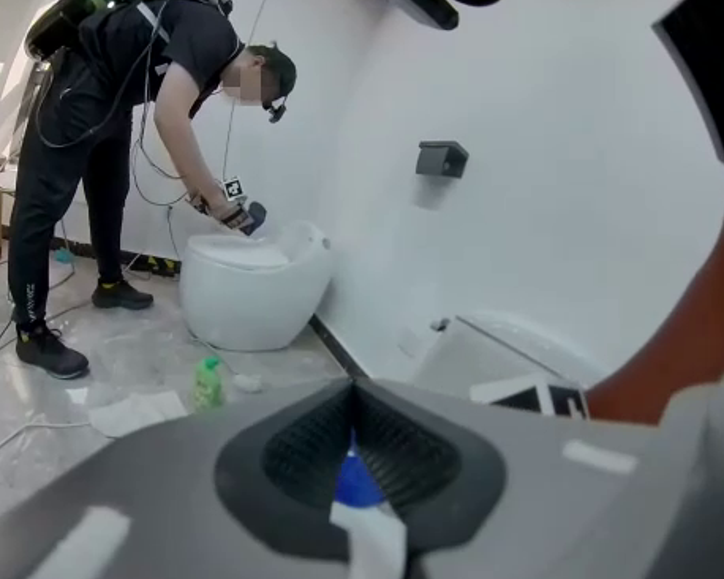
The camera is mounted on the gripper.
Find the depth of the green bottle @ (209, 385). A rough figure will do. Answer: 62 centimetres
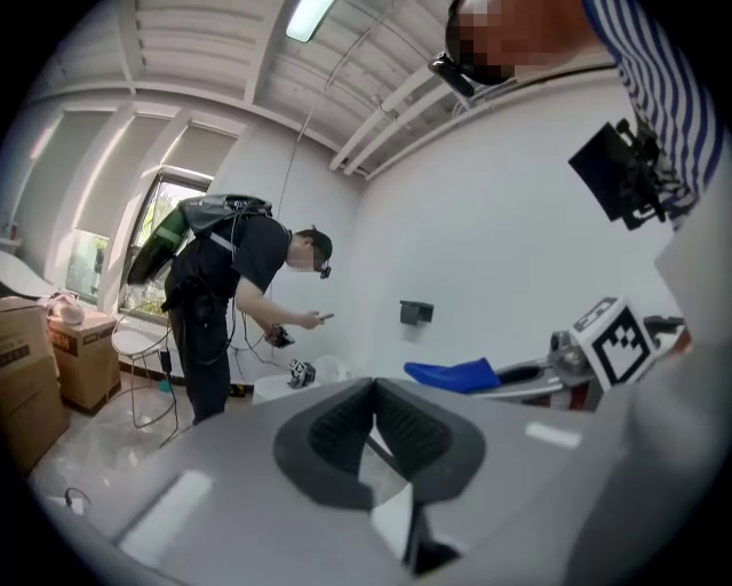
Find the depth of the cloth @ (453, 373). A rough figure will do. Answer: 16 centimetres
